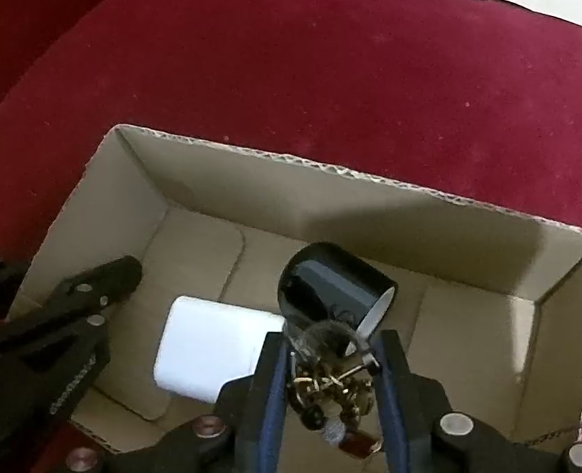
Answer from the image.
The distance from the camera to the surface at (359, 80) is 26cm.
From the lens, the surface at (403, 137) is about 23cm away.
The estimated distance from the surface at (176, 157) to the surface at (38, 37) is 36cm.
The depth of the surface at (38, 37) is 38cm.
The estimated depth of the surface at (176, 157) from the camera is 19cm.
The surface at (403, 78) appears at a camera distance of 25cm.
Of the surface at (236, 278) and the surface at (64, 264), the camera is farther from the surface at (236, 278).
